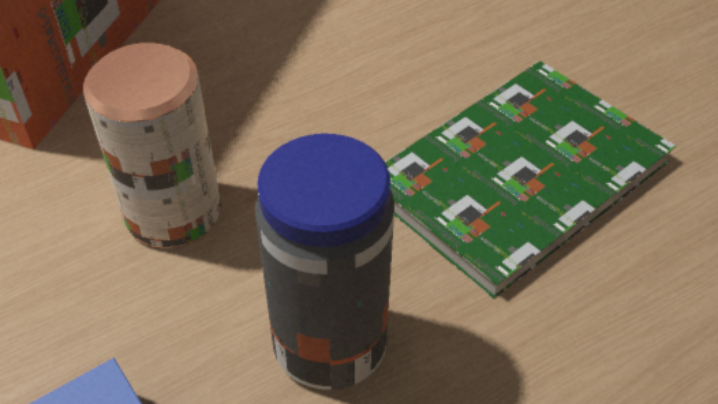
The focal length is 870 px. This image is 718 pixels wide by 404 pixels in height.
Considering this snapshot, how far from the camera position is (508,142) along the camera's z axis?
608 mm

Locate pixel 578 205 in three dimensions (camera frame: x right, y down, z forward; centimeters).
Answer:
(14.0, 0.2, 57.1)

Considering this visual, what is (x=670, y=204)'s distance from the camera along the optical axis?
592 millimetres

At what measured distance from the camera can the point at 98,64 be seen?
0.498 meters

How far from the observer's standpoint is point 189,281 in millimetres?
547

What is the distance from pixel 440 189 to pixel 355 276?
17.9 centimetres

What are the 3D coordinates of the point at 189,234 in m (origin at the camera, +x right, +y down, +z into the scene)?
(-0.110, 0.021, 0.556)

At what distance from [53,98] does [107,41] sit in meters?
0.074

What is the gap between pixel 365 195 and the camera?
1.310 feet

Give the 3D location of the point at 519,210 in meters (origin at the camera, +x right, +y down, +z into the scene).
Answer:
(0.102, 0.006, 0.567)

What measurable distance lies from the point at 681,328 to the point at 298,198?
0.872ft

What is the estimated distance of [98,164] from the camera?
2.014ft

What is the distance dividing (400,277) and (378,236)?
0.483 feet

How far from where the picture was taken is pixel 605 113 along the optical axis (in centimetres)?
62.6

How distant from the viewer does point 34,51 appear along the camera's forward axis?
1.947 feet

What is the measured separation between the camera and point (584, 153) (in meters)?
0.601
